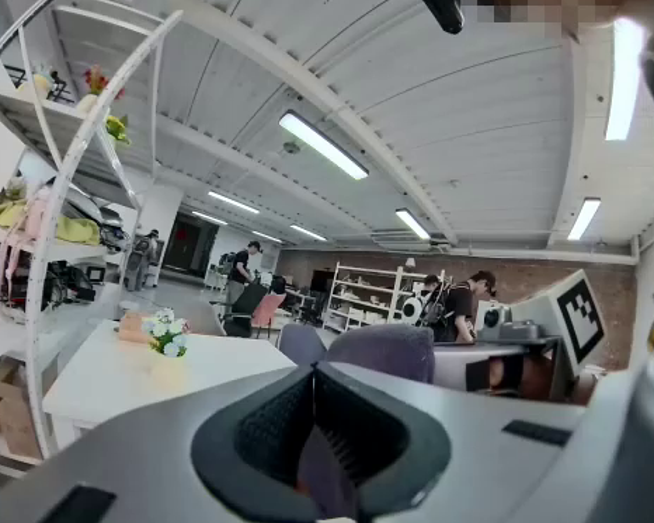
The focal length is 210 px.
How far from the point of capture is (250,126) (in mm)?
2439

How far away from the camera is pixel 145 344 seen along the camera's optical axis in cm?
57.5

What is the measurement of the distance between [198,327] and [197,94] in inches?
103.86

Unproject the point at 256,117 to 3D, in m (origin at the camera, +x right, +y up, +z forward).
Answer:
(-0.850, 1.805, 2.237)

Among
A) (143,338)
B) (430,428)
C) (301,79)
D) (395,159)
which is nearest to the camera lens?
(430,428)

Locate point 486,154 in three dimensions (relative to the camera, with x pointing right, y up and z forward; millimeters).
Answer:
(1831, 1201, 1983)

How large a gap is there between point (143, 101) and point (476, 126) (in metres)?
2.70

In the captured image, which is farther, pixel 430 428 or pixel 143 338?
pixel 143 338

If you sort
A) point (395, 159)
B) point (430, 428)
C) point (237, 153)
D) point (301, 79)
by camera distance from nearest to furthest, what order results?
point (430, 428)
point (301, 79)
point (395, 159)
point (237, 153)

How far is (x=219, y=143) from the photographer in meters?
2.81

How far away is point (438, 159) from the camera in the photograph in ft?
7.69

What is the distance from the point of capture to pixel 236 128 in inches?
98.31

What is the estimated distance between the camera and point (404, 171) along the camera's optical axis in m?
2.67

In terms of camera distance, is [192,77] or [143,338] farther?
[192,77]

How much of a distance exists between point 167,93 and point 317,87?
1.99 m

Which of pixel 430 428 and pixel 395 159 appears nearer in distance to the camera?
pixel 430 428

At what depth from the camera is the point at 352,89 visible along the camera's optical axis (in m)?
1.67

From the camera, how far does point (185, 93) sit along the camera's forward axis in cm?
184.2

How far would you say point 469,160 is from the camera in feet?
7.15

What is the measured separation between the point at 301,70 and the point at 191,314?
221.7cm

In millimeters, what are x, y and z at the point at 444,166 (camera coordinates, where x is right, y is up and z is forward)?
(1517, 1215, 2433)

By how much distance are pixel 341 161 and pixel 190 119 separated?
2.30 metres

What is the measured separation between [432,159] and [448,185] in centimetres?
64.6
